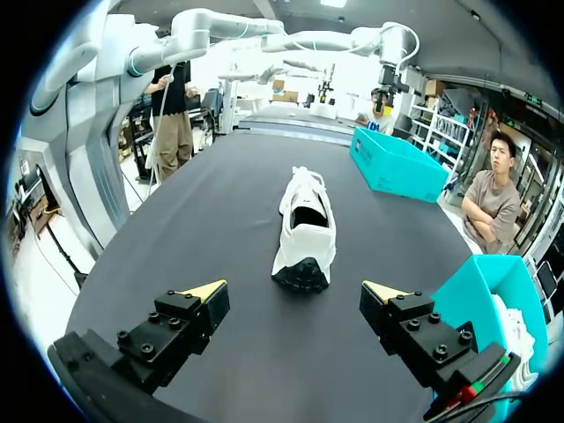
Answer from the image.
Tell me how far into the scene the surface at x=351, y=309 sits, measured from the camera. 0.249 m
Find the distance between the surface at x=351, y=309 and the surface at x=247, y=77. 2.124 m
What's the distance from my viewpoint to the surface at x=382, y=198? 0.529 m
